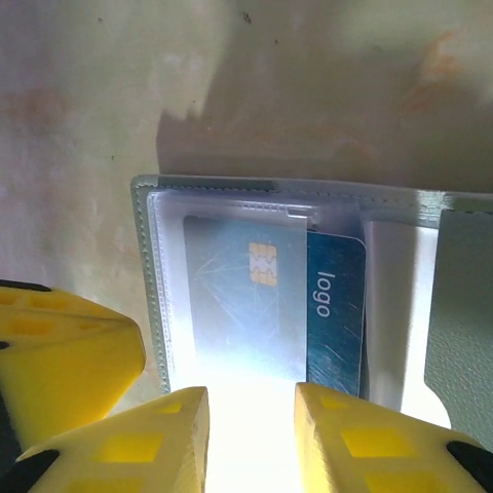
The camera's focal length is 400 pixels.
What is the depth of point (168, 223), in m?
0.131
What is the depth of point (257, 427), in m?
0.130
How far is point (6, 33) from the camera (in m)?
0.184
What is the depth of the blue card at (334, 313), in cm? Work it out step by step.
Actual size ≈ 1.4 cm
Endpoints: (307, 313), (363, 314)
Size in the image = √((363 - 307)² + (314 - 313)²) = 56 px
Distance from the camera = focal length · actual size / size in the image = 400 · 1.4 / 56 = 10.0 cm
